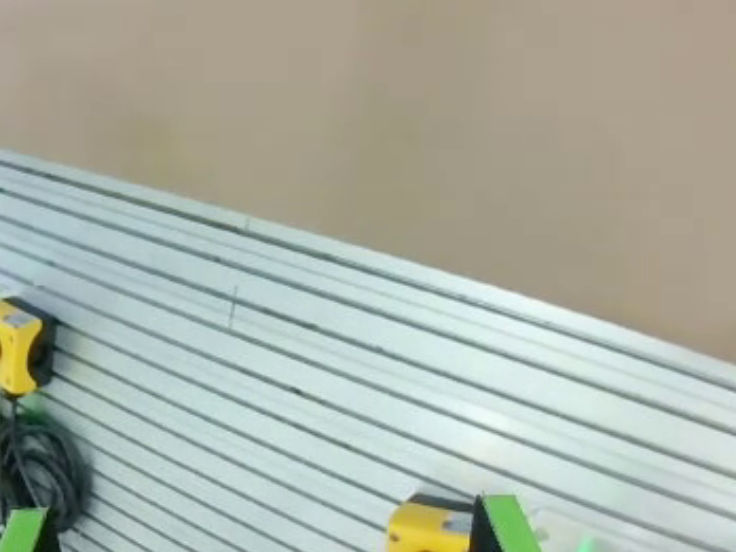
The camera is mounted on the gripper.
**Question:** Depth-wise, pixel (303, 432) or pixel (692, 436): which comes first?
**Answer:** pixel (692, 436)

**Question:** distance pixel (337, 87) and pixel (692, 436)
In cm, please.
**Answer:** 34.3

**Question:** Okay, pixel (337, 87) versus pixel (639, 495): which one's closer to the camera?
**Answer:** pixel (337, 87)

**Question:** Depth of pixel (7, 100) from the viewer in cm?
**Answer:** 54.9

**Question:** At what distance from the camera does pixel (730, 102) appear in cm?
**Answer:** 34.9

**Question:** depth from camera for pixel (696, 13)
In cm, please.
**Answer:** 34.8

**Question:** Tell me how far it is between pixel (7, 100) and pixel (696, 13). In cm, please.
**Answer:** 49.1

